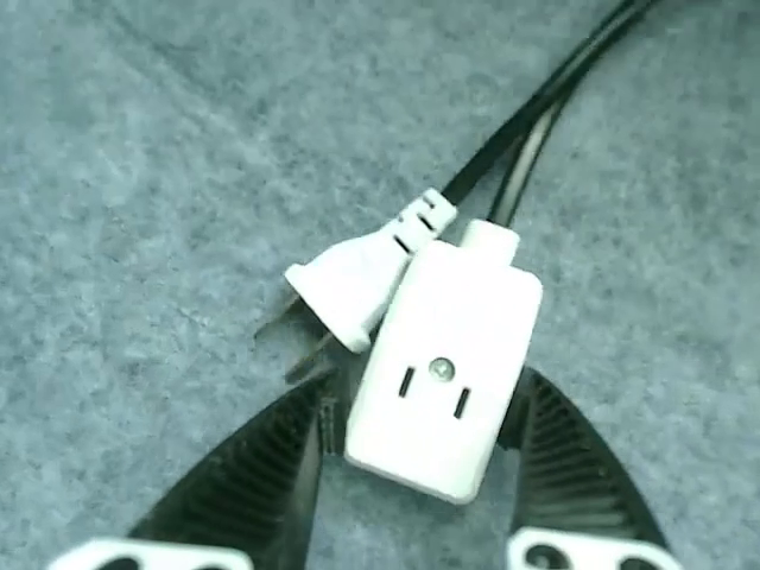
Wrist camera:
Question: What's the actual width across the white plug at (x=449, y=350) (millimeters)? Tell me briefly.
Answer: Just about 28 mm.

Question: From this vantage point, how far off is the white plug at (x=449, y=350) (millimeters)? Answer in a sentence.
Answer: It's 105 mm away.

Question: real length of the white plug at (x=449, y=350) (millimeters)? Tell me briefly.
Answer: Around 55 mm long.

